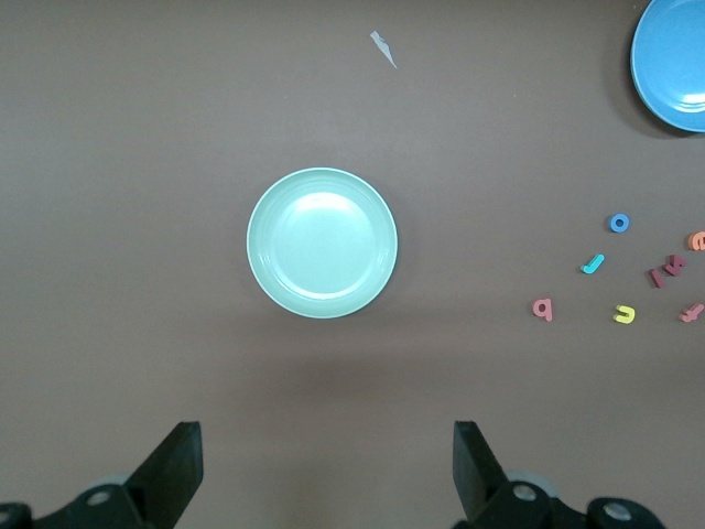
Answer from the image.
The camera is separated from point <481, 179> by twenty-three inches.
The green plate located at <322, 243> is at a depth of twenty-three inches.
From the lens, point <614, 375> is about twenty-four inches away.
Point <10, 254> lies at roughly twenty-three inches from the camera.
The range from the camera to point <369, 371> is twenty-four inches.
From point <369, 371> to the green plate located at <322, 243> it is eight inches.
